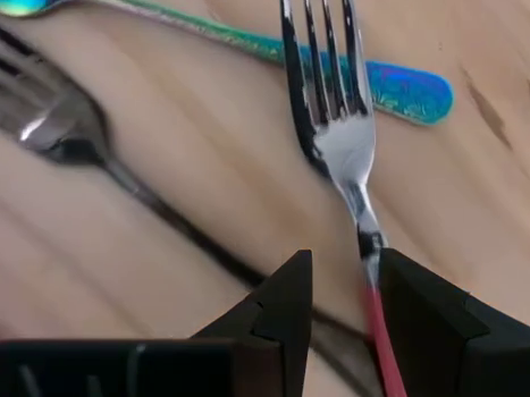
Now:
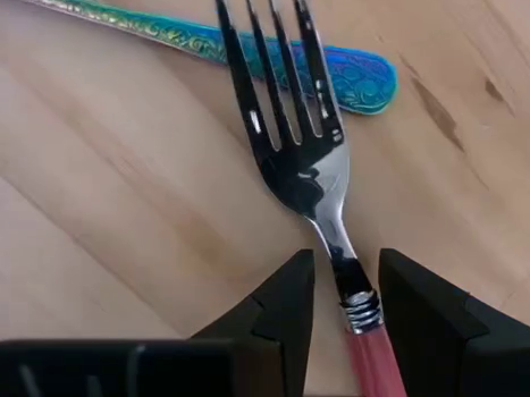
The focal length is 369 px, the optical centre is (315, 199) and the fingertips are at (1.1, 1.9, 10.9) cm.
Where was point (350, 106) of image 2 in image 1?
[411, 117]
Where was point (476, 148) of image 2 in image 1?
[521, 143]
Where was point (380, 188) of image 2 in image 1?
[438, 178]
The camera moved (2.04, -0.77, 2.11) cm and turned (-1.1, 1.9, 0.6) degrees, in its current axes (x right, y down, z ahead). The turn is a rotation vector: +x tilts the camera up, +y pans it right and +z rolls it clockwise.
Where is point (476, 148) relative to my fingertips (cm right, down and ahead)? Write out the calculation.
Match in image 1: (521, 143)
Lens distortion: small, but the parallax is too slight for a reliable depth
Estimated depth ~ 11.5 cm
Right of the camera = (x - centre x) * depth / focal length = (476 - 315) * 11.5 / 369 = 5.0 cm
Down from the camera = (y - centre y) * depth / focal length = (148 - 199) * 11.5 / 369 = -1.6 cm
Offset = (right, down, depth) - fingertips = (5.0, -1.6, 11.5) - (1.1, 1.9, 10.9) = (3.9, -3.5, 0.6) cm
If I closed now, would that point be between the fingertips? no
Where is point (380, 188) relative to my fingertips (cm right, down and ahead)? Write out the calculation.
Match in image 1: (438, 178)
Lens distortion: small
Without the rotation = (438, 178) rotated by (1.1, -1.9, -0.6) degrees = (424, 170)
Shift in x = 424 - 380 = 44 px
Pixels from centre = 424 - 315 = 109 px
Depth = (focal length * move right - pixels from centre * move ahead) / shift = (369 * 2.04 - 109 * 2.11) / 44 = (752.76 - 229.99) / 44 = 522.77 / 44 = 11.9 cm
Right of the camera = (x - centre x) * depth / focal length = (380 - 315) * 11.9 / 369 = 2.1 cm
Down from the camera = (y - centre y) * depth / focal length = (188 - 199) * 11.9 / 369 = -0.4 cm
Offset = (right, down, depth) - fingertips = (2.1, -0.4, 11.9) - (1.1, 1.9, 10.9) = (1.0, -2.3, 1.0) cm
If I closed now, would that point be between the fingertips? no
